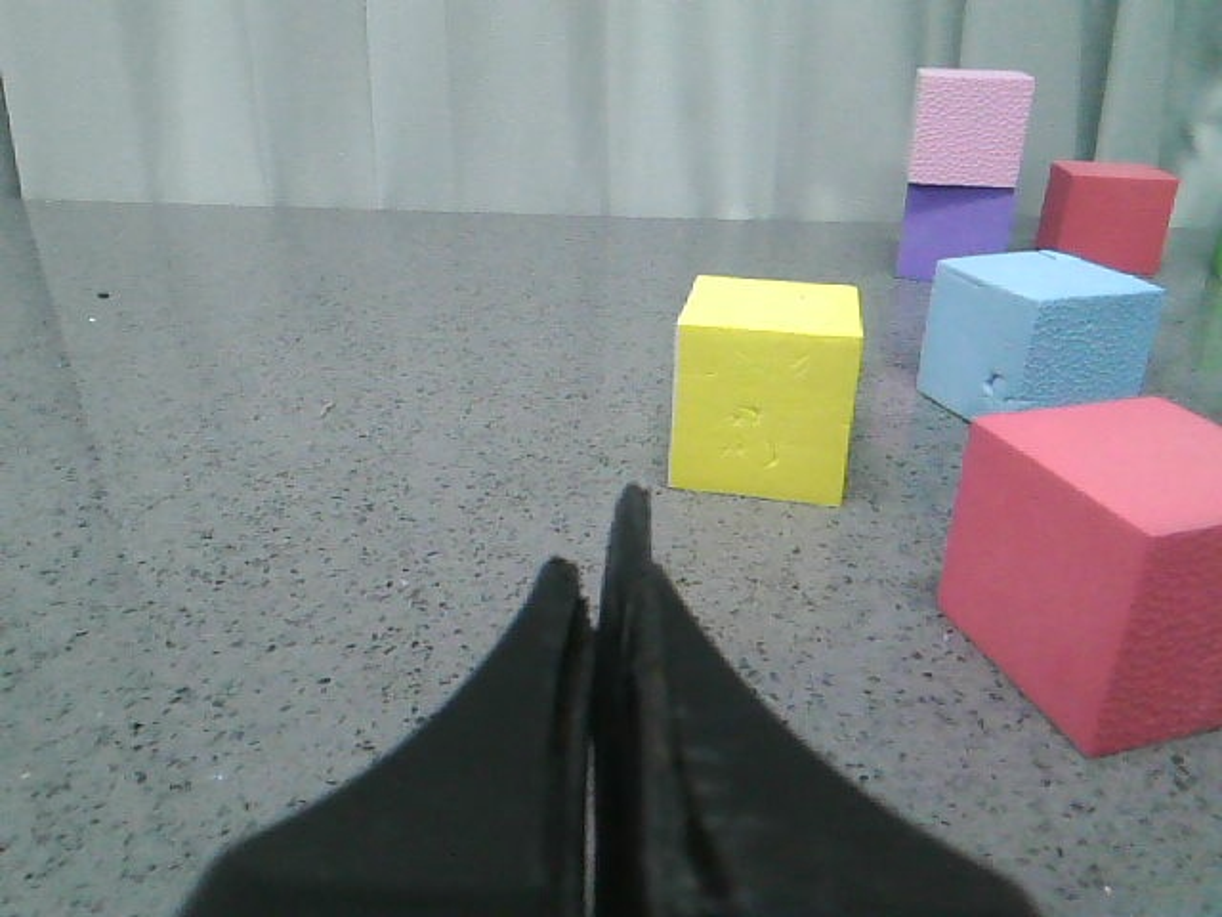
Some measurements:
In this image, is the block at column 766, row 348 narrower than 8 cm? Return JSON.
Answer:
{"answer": true}
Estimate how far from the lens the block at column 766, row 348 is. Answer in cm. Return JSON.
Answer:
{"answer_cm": 30.3}
